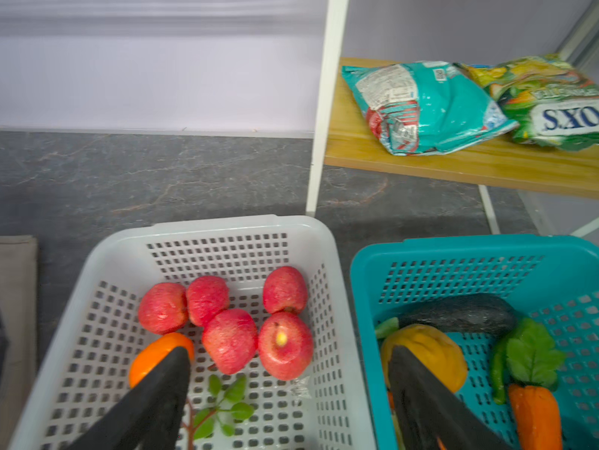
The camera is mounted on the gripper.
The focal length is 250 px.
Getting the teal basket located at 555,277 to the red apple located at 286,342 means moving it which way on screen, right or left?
left
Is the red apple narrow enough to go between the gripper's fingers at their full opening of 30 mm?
No
